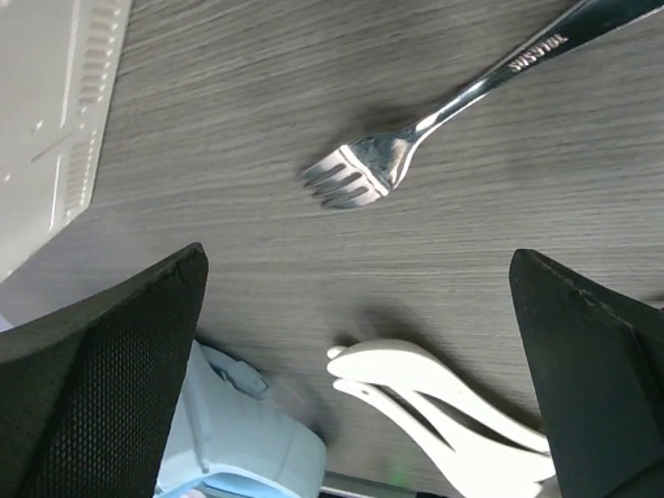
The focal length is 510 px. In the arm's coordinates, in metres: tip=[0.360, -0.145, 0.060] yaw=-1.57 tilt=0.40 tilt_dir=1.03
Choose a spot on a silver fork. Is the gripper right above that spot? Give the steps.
Silver fork: at (364, 171)
Where the gripper would land: (405, 170)
Error right in the image ≈ -0.015 m
Error up in the image ≈ -0.003 m
Image right, in the arm's axes = (cos(yaw), sin(yaw)) = (cos(-1.57), sin(-1.57)) = (0.001, -1.000)
Image up, in the arm's axes = (-sin(yaw), cos(yaw)) = (1.000, 0.001)
Move = error right · image right + error up · image up = -0.015 · (0.001, -1.000) + (-0.003) · (1.000, 0.001) = (-0.003, 0.015) m
Goal = tip + move = (0.360, -0.145) + (-0.003, 0.015) = (0.357, -0.130) m
Length of the move = √((-0.003)² + 0.015²) = 0.015 m
Lined up (within 0.02 m)? 0.015 < 0.02, so yes
